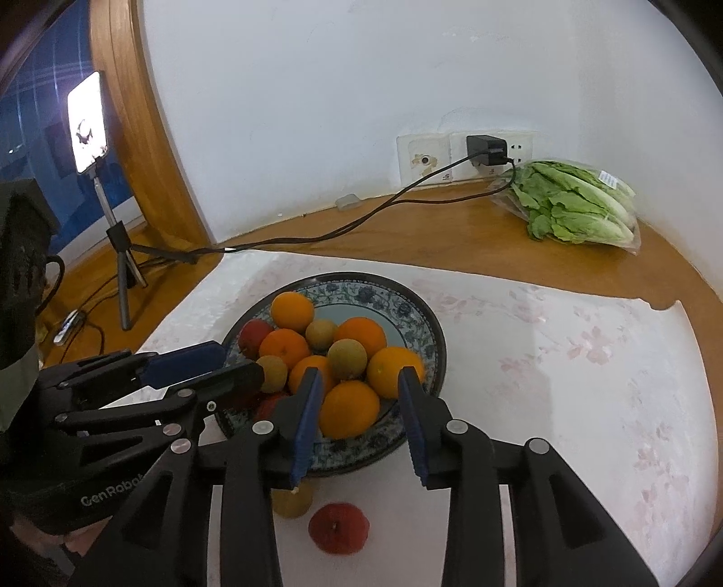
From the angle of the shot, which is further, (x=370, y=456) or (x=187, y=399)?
(x=370, y=456)

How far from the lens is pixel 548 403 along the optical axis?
0.15 meters

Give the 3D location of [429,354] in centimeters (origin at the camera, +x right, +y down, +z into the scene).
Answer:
(4.6, 3.4, 18.4)

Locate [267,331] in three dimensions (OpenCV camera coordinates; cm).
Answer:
(-7.1, 2.0, 20.0)

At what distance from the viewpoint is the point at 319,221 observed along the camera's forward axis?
1.305ft

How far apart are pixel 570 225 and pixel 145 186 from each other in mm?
605

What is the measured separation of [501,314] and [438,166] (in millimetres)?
304

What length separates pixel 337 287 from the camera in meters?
0.25

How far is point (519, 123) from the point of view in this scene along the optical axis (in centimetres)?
36.4

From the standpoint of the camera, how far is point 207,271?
361 millimetres

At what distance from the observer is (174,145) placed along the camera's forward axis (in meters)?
0.30

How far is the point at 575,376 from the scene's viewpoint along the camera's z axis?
154mm

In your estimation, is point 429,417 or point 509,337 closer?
point 429,417

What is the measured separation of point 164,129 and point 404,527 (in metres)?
0.52

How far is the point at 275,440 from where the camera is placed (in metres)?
0.07

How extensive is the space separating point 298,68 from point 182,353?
0.38 m

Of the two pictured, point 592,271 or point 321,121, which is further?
point 321,121
